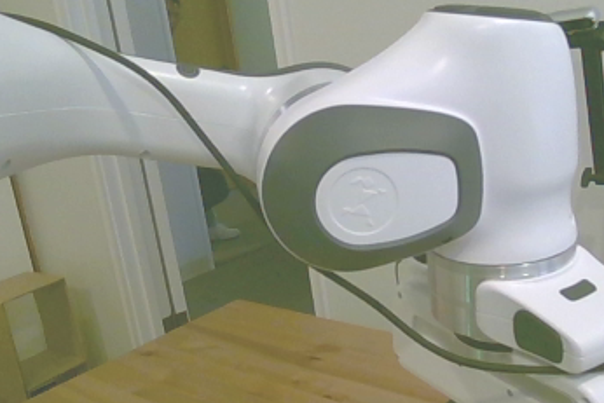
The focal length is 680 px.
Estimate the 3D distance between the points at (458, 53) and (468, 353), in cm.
19.7
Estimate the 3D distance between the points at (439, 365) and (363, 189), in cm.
18.8
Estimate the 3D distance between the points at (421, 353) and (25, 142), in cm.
28.5
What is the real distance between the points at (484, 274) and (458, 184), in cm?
6.4
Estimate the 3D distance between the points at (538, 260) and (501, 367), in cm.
8.2
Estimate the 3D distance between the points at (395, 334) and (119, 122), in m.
0.24
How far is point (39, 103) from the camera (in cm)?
35.3
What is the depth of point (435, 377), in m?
0.47
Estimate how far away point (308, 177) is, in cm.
32.1
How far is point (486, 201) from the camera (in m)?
0.35
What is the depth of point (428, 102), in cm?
33.4
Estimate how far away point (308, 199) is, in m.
0.32
